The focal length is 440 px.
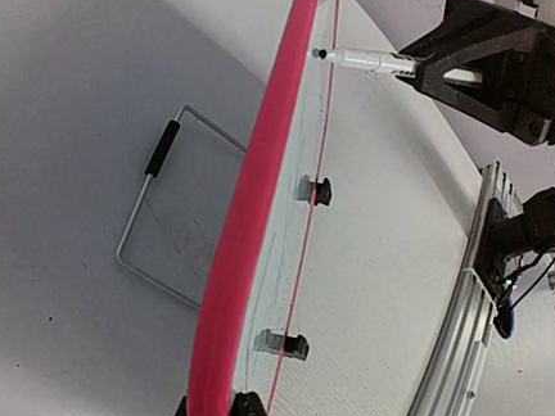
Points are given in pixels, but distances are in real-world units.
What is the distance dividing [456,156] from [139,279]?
0.618m

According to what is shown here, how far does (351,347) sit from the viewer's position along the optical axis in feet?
1.336

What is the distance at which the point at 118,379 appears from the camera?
264 millimetres

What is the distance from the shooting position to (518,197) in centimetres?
81.4

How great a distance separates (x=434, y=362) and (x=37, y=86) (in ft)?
1.654

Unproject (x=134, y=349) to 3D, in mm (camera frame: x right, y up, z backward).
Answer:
(-96, -98, -278)

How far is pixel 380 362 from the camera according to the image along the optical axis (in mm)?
427

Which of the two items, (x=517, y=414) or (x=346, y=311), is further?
(x=517, y=414)

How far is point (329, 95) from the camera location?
1.743 feet

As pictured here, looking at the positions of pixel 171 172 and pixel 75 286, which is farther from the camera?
pixel 171 172

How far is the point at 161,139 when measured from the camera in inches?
13.81

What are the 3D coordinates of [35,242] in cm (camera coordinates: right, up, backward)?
(-15.9, -2.4, -25.8)

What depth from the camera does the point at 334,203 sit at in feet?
1.517

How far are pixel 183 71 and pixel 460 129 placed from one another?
1.941ft

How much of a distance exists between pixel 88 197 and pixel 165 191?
2.54 inches

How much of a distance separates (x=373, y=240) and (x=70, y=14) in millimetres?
389

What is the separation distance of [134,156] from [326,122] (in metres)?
0.252

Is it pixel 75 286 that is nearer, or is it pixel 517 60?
pixel 517 60

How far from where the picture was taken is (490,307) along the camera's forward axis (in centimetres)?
60.3

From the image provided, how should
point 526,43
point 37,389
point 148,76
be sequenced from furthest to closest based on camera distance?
1. point 148,76
2. point 37,389
3. point 526,43

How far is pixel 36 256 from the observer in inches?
10.06

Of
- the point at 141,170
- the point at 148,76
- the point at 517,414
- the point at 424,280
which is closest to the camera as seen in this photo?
the point at 141,170

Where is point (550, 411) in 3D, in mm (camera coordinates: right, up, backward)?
(540, -395, -683)
